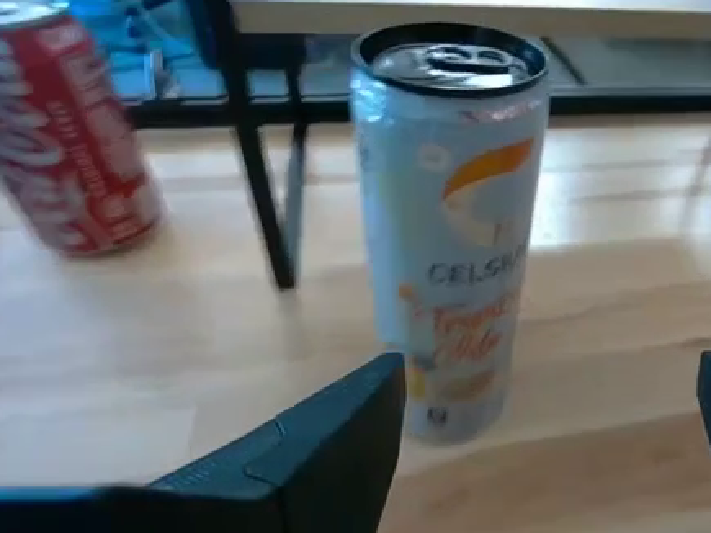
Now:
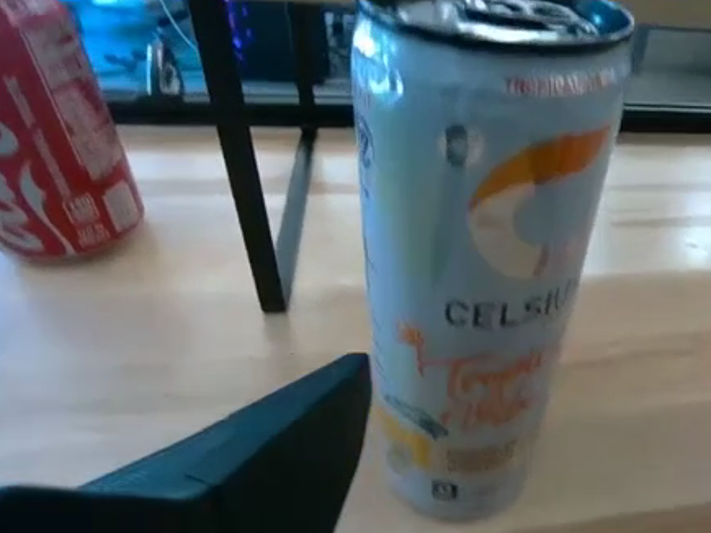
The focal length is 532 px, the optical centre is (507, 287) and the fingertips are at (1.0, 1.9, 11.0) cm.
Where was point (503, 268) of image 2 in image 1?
[469, 240]
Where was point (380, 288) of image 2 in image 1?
[379, 258]
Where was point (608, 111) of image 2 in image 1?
[534, 127]
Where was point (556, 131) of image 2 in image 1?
[498, 144]
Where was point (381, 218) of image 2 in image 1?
[379, 208]
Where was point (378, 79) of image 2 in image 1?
[371, 112]
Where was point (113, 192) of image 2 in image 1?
[140, 191]
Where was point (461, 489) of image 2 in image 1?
[450, 414]
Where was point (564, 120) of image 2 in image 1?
[503, 136]
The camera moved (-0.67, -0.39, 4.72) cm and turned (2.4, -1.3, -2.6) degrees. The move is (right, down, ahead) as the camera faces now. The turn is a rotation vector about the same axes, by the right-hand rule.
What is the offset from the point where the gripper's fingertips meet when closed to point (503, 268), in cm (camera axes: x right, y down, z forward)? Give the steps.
Same point in image 1: (469, 240)
Lens distortion: small
Without the rotation = (469, 240) rotated by (-2.4, 1.3, 2.6) degrees = (483, 261)
Disparity in x = 483 − 503 = -20 px
Pixels from centre = 483 − 507 = -24 px
Depth = (focal length × move right − pixels from centre × move ahead) / disparity = (532 × (-0.67) − (-24) × 4.72) / (-20) = (-356.44 − (-113.28)) / (-20) = -243.16 / (-20) = 12.2 cm
Right of the camera = (x − centre x) × depth / focal length = (503 − 507) × 12.2 / 532 = -0.1 cm
Down from the camera = (y − centre y) × depth / focal length = (268 − 287) × 12.2 / 532 = -0.4 cm
Offset = (right, down, depth) − fingertips = (-0.1, -0.4, 12.2) − (1.0, 1.9, 11.0) = (-1.1, -2.3, 1.2) cm
Would the fingertips close on that exact spot? no
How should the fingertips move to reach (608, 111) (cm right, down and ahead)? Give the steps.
Same point in image 1: (534, 127)
Lens distortion: small
Without the rotation = (534, 127) rotated by (-2.4, 1.3, 2.6) degrees = (552, 152)
Disparity in x = 552 − 608 = -56 px
Pixels from centre = 552 − 507 = 45 px
Depth = (focal length × move right − pixels from centre × move ahead) / disparity = (532 × (-0.67) − 45 × 4.72) / (-56) = (-356.44 − 212.4) / (-56) = -568.84 / (-56) = 10.2 cm
Right of the camera = (x − centre x) × depth / focal length = (608 − 507) × 10.2 / 532 = 1.9 cm
Down from the camera = (y − centre y) × depth / focal length = (111 − 287) × 10.2 / 532 = -3.4 cm
Offset = (right, down, depth) − fingertips = (1.9, -3.4, 10.2) − (1.0, 1.9, 11.0) = (0.9, -5.3, -0.8) cm
Would the fingertips close on that exact spot? no
